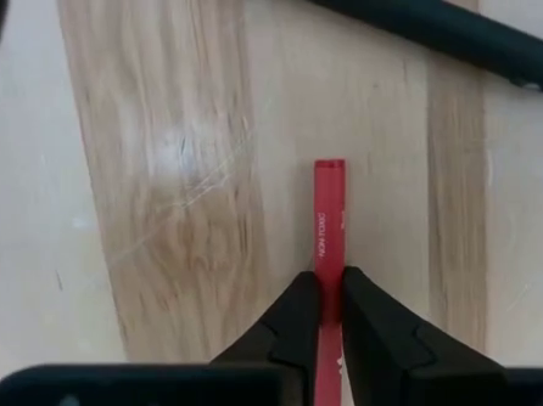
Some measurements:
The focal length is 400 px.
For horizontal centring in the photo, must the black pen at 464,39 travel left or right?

Left

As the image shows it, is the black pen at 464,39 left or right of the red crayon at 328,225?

Right

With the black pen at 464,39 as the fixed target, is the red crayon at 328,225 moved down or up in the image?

Up

